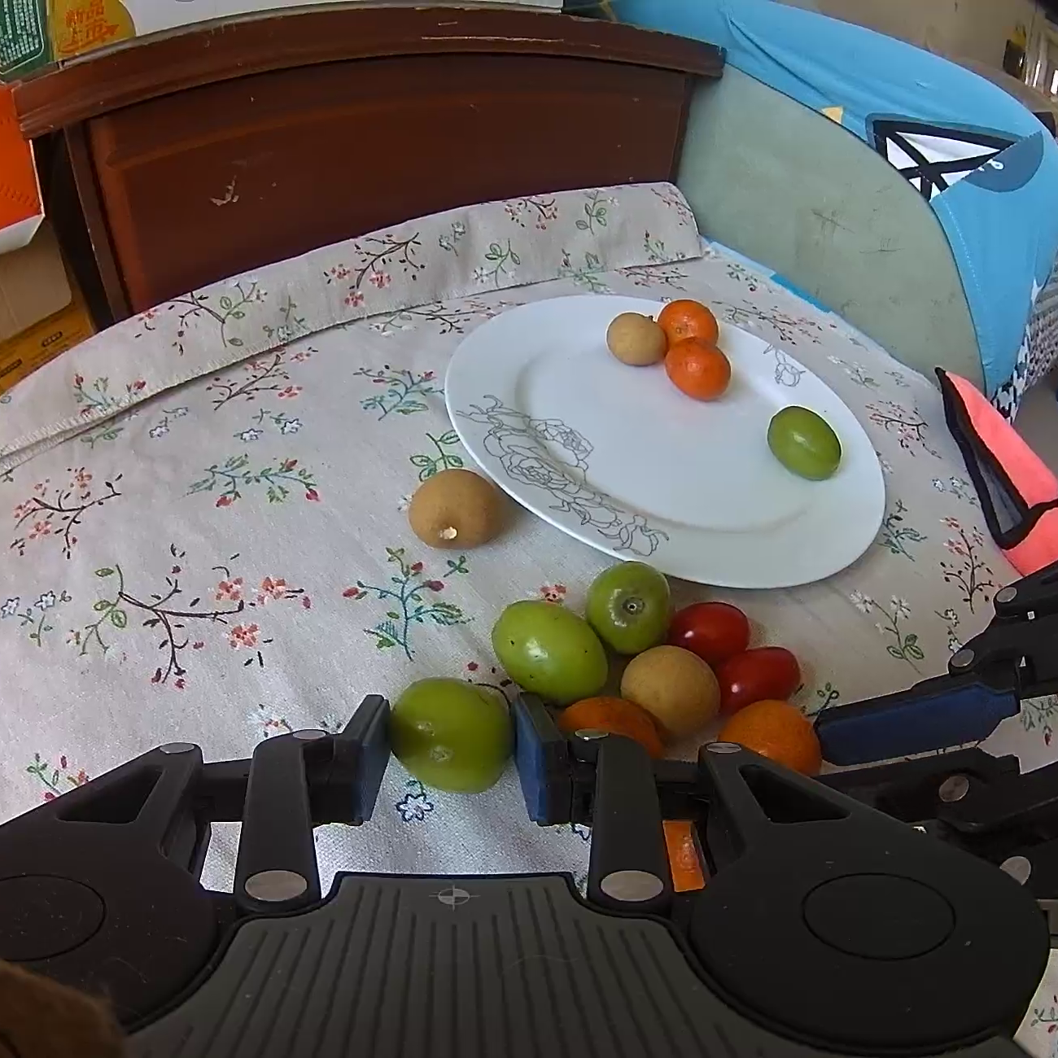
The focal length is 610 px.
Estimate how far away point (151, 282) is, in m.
0.275
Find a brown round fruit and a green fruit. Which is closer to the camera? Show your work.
Brown round fruit: at (456, 509), depth ~ 19.9 cm
Green fruit: at (543, 644), depth ~ 16.5 cm
Comparison: 16.5 < 19.9
Answer: green fruit
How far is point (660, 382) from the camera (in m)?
0.279
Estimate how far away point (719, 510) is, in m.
0.222
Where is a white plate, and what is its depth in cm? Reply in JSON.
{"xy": [647, 472], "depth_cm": 23.5}
